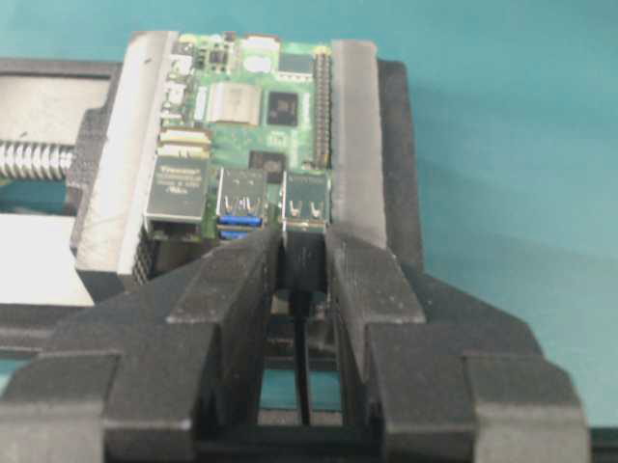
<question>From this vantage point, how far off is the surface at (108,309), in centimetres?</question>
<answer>9.8cm</answer>
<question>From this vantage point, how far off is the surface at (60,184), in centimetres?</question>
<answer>25.9cm</answer>
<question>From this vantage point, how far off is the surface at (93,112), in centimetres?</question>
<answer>21.6cm</answer>
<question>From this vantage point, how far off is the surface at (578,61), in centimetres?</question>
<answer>32.7cm</answer>
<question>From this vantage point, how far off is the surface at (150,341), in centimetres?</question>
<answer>8.8cm</answer>
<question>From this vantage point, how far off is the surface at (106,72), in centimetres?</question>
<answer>27.6cm</answer>
